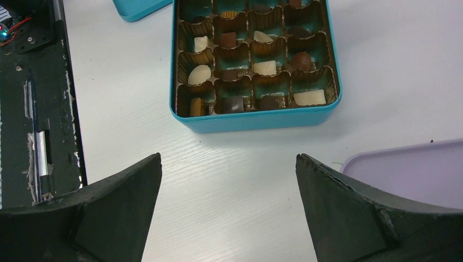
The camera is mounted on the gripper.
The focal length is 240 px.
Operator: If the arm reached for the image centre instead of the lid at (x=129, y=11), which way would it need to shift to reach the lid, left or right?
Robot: Left
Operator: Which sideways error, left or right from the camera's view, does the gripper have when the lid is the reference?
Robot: Right
